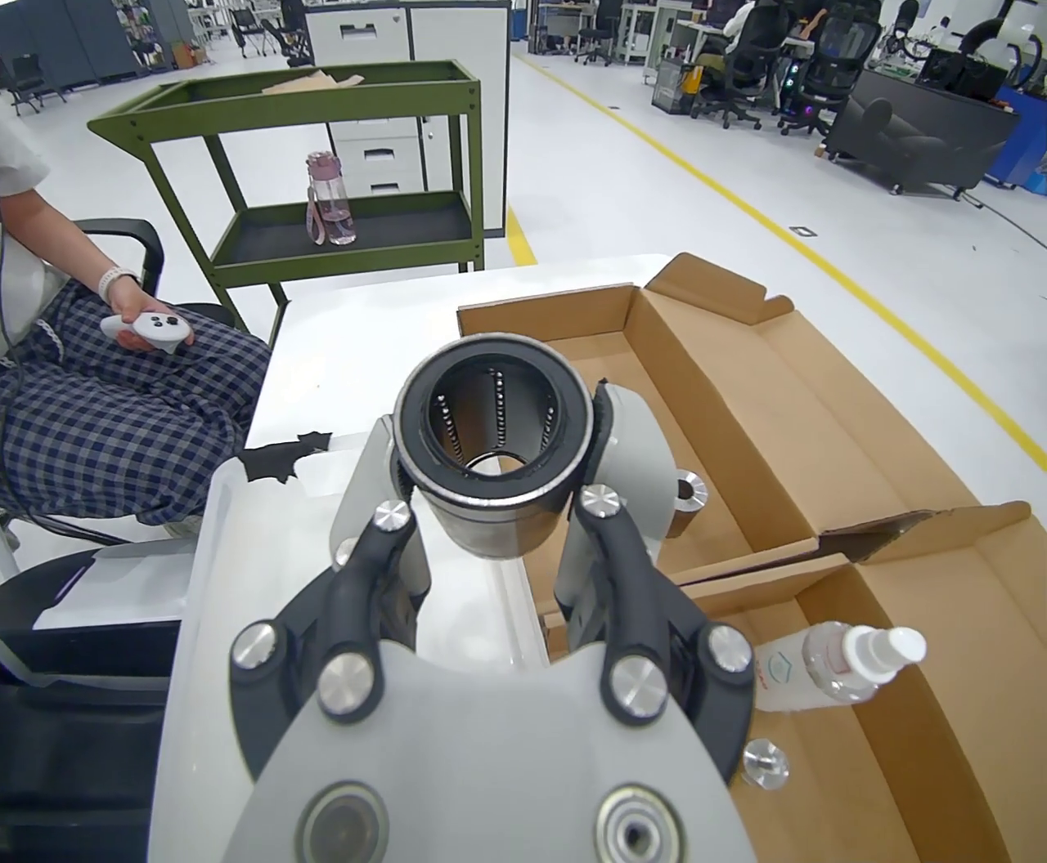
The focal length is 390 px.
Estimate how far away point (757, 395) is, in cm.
36.8
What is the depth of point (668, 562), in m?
0.316
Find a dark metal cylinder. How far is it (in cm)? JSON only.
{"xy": [492, 421], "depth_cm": 13.9}
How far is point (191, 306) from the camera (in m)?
0.758
